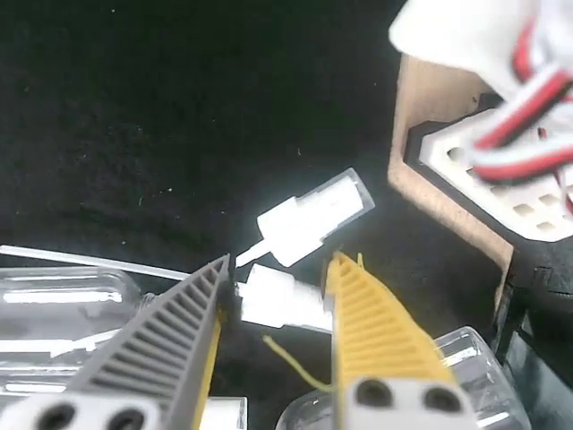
Quick one: depth of the point at (172, 220)? Report lengths in cm.
17.6 cm

The point at (107, 357) and the point at (247, 273): which is further from the camera?
The point at (247, 273)

How far away does the point at (44, 172) sit from the point where this was shot? Report lengths in cm.
17.8 cm

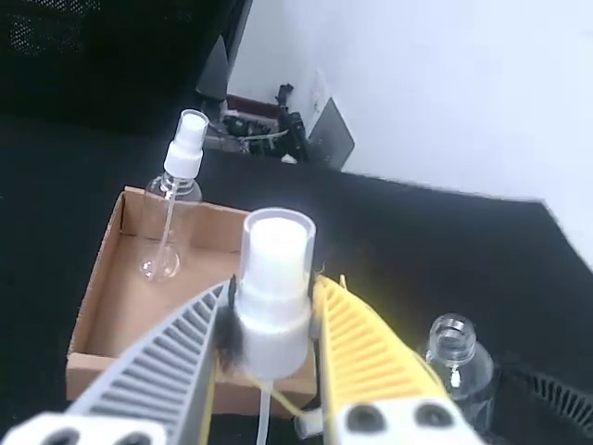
Quick one: depth of the point at (168, 235)? Report lengths in cm.
33.3 cm

The point at (513, 221) and the point at (69, 59): which is further from the camera?
The point at (513, 221)

How far away does the point at (332, 60) sit from the point where this was shot? Report lengths in cm.
142.6 cm

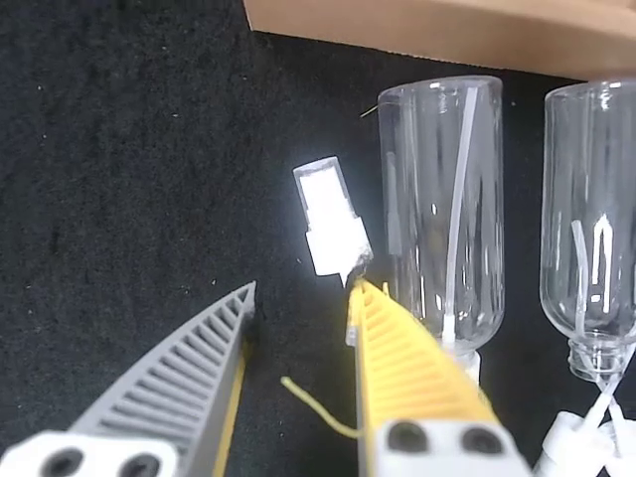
Quick one: depth of the point at (89, 92)? Report lengths in cm.
17.4 cm

How far away does the point at (237, 251) sit from the point where this was shot? Report lengths in cm.
18.1 cm

